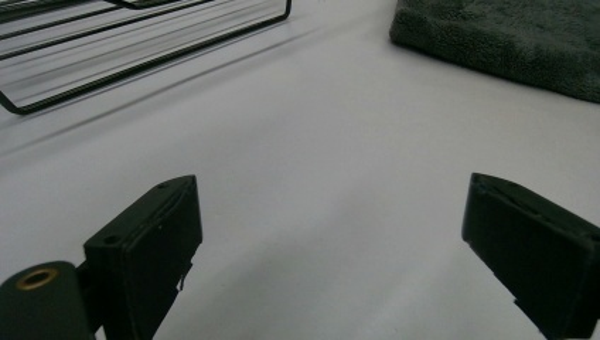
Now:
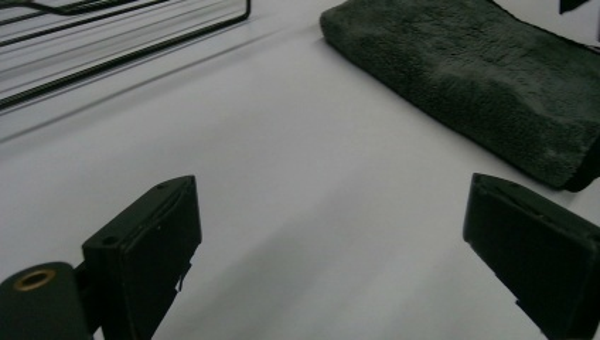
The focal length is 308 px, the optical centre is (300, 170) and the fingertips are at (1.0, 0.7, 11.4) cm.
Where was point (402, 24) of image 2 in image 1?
[459, 12]
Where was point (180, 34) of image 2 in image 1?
[222, 33]
